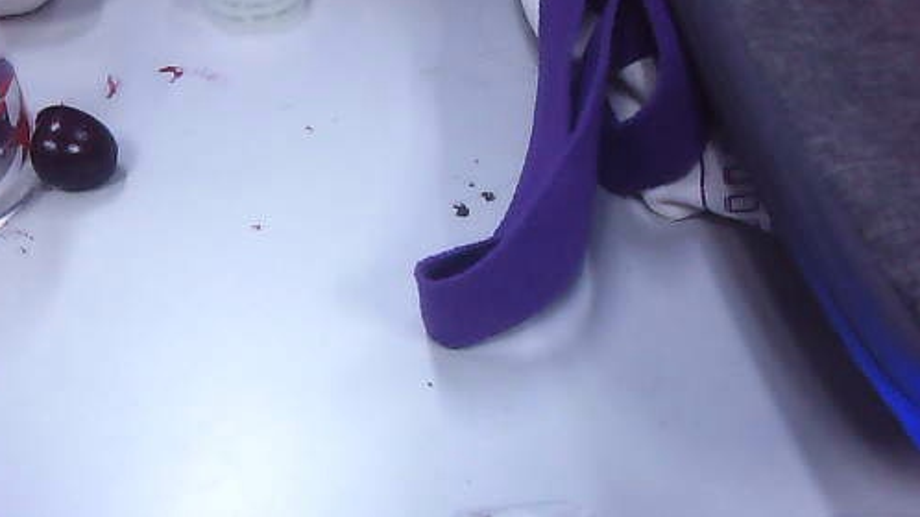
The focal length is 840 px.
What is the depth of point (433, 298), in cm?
22.4
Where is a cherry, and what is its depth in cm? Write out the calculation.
Location: (74, 148)
Endpoints: (74, 109), (74, 189)
Span in the image = 189 − 109 = 80 px
Real span ≈ 2.7 cm
Depth = focal length × real span / span in the image = 840 × 2.7 / 80 = 28.4 cm
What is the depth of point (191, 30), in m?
0.361
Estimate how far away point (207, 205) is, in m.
0.288
